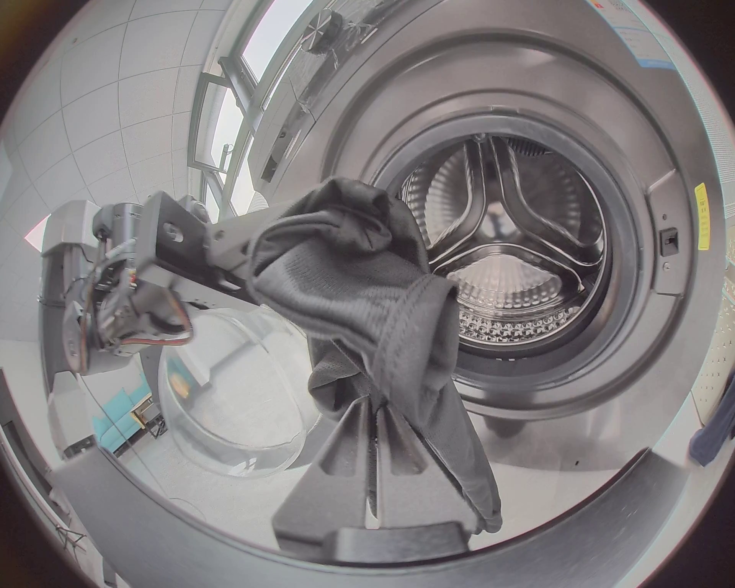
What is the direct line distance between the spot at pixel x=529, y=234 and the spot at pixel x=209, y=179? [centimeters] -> about 341.0cm
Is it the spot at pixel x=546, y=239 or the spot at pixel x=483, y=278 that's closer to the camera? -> the spot at pixel x=546, y=239
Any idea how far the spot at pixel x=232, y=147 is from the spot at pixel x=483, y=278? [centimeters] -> about 248.4cm
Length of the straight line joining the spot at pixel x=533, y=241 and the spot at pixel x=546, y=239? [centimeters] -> about 2.9cm
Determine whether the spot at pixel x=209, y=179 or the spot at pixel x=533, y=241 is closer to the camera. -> the spot at pixel x=533, y=241
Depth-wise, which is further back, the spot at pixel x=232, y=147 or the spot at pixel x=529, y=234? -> the spot at pixel x=232, y=147
